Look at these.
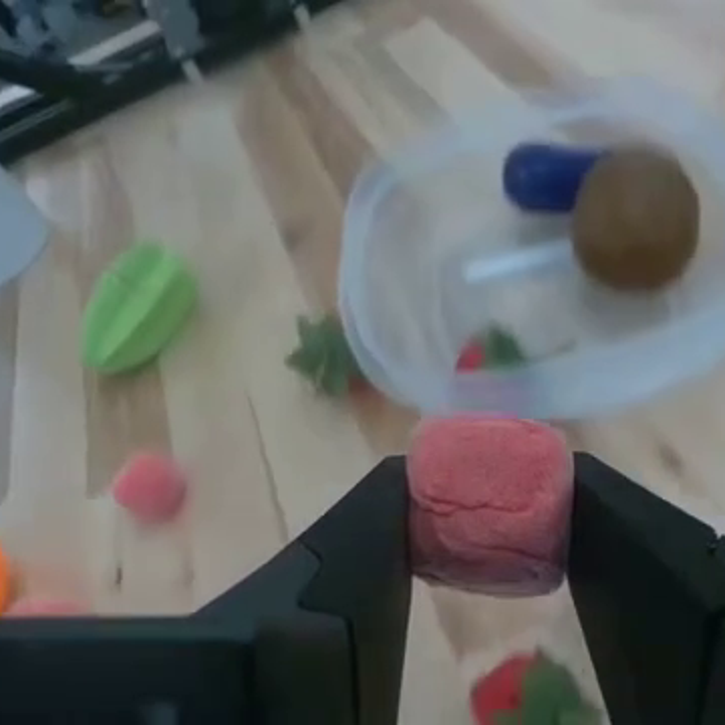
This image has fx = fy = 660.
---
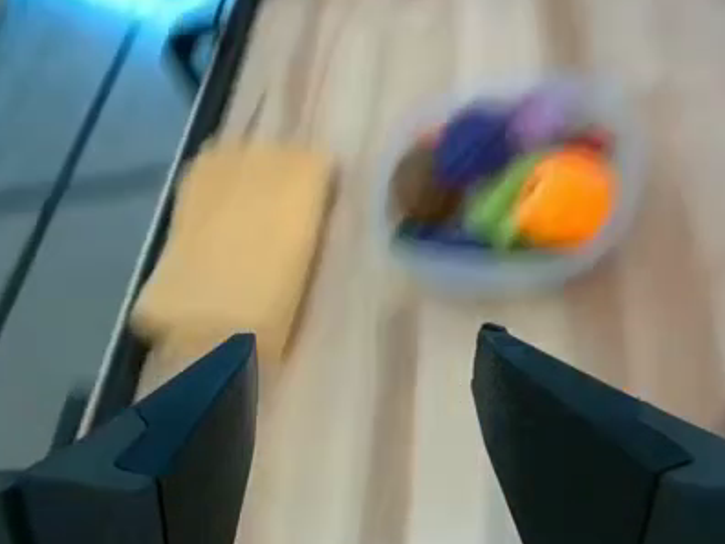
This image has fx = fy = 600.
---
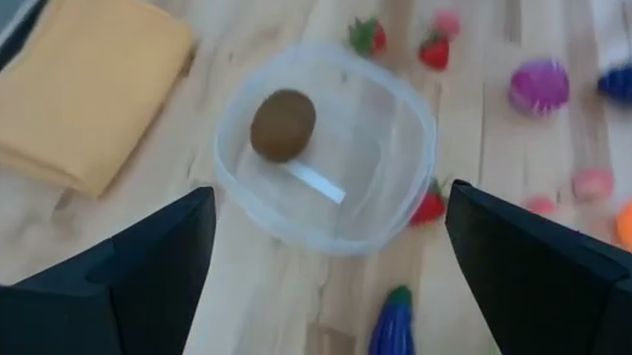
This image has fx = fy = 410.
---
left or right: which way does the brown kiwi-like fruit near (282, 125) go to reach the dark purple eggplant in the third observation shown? right
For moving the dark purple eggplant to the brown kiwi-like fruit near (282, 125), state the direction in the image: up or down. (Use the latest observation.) up
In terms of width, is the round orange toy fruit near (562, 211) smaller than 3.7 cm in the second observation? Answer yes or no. no
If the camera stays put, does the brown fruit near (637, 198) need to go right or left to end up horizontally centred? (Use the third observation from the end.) left
